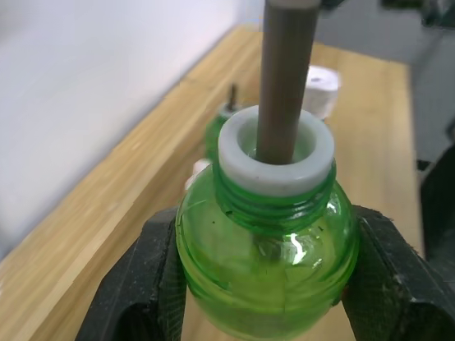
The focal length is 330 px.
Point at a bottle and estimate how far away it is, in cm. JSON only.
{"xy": [268, 237], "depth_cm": 6.5}
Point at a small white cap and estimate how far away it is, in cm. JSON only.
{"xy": [264, 179], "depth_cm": 5.8}
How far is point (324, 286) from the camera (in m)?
0.068
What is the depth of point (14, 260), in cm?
23.1
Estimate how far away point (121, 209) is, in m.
0.265
